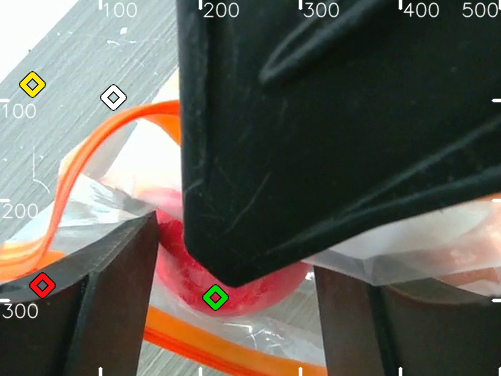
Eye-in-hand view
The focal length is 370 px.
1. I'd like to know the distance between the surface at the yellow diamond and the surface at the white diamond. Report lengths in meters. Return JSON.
{"answer_m": 0.125}
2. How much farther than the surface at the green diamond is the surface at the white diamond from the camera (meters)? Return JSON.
{"answer_m": 0.225}
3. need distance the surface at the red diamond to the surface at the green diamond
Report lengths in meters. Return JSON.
{"answer_m": 0.060}
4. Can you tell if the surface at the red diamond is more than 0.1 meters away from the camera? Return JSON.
{"answer": false}
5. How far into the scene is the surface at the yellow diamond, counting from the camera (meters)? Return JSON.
{"answer_m": 0.398}
